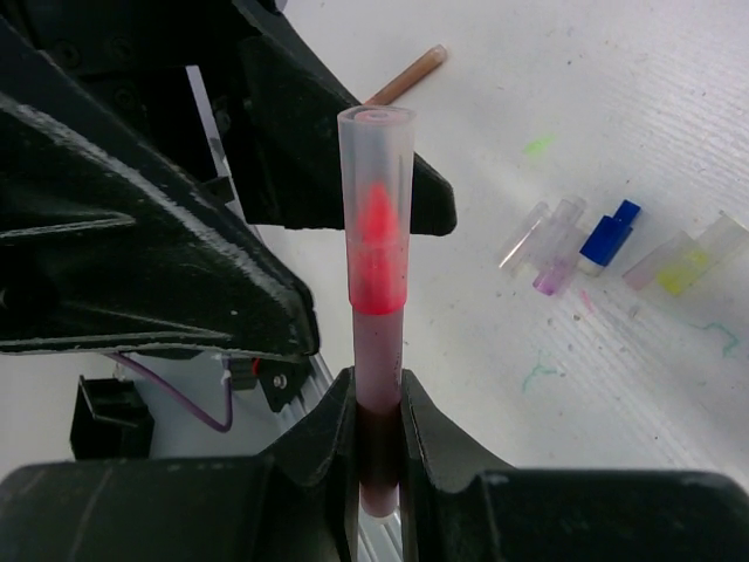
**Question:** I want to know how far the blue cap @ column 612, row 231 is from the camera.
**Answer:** Estimated at 223 millimeters.

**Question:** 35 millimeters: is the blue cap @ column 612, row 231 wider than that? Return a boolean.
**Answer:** false

